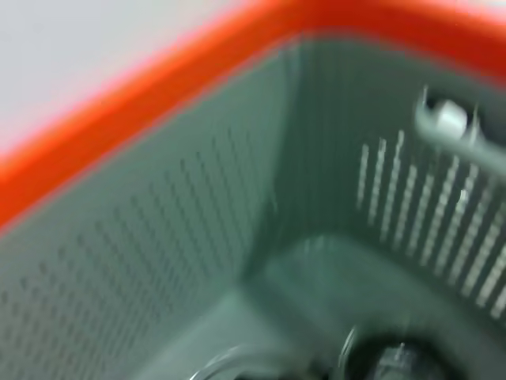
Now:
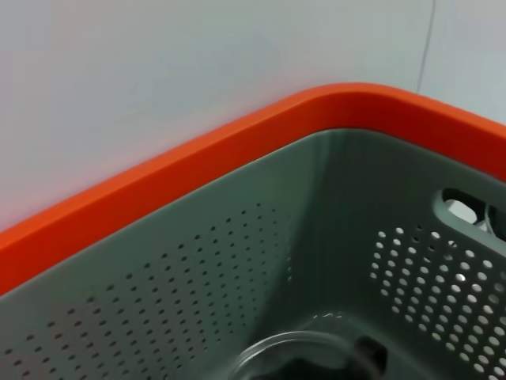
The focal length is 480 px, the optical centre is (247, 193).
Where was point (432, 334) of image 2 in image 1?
[423, 249]
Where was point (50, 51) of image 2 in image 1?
out of view
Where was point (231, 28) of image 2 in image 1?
out of view
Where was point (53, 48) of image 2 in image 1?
out of view
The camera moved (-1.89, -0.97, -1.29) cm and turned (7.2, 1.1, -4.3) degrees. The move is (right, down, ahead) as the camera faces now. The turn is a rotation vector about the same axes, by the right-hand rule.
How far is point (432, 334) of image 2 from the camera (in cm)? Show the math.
Same point in image 1: (423, 249)
Lens distortion: small
With the camera's turn undone = (423, 249) rotated by (-7.2, -1.1, 4.3) degrees = (410, 324)
Disparity in x = 410 - 432 = -22 px
Pixels from centre = 410 - 247 = 163 px
Depth = (focal length × move right - pixels from centre × move ahead) / disparity = (480 × (-1.89) - 163 × (-1.29)) / (-22) = (-907.2 - (-210.27)) / (-22) = -696.93 / (-22) = 31.7 cm
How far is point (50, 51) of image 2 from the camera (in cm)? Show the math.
Same point in image 1: out of view, so can't triangulate
Depth by eye ≈ 16.2 cm
